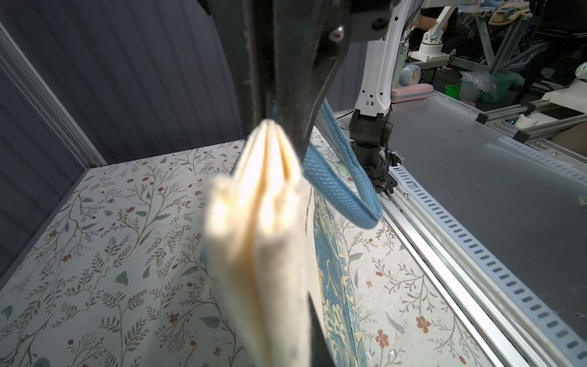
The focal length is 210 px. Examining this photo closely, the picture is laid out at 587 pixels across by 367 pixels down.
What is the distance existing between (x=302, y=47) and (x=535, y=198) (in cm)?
64.5

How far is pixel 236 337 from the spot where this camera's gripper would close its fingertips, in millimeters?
261

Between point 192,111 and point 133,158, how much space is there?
0.262m

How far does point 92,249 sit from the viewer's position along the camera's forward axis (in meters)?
0.406

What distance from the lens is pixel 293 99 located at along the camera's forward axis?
0.228 feet

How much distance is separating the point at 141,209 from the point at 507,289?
707mm

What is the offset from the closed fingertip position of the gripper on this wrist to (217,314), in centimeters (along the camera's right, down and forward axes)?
(-11.6, 13.7, 21.7)

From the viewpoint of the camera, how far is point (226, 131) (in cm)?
72.2

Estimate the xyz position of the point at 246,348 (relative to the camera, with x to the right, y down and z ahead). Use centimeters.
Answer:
(-6.4, 21.0, 27.9)

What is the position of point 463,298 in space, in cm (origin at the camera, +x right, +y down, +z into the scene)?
(25.8, 16.4, 31.3)

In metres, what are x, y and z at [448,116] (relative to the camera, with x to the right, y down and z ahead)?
(0.545, -0.220, 0.726)

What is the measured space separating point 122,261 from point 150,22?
0.526 metres

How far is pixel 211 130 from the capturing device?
707 mm

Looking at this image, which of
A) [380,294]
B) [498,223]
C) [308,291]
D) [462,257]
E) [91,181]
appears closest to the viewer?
[308,291]

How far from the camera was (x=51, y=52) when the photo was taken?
496mm

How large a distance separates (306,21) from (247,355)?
34.4cm

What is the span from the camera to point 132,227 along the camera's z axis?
441 mm

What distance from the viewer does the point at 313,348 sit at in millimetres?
63

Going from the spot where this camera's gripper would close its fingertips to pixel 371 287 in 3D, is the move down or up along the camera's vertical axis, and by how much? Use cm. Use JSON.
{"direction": "down", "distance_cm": 10.7}

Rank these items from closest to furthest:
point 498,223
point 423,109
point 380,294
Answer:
point 380,294 < point 498,223 < point 423,109

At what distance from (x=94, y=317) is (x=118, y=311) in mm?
34

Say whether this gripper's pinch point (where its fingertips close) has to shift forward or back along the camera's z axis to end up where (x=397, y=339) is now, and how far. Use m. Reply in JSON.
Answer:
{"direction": "forward", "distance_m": 0.185}

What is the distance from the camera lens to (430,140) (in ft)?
2.030

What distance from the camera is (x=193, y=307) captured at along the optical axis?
0.321 meters

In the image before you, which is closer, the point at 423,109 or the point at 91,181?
the point at 91,181

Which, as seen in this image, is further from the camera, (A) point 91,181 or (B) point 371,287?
(A) point 91,181

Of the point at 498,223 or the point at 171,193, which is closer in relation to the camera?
the point at 498,223
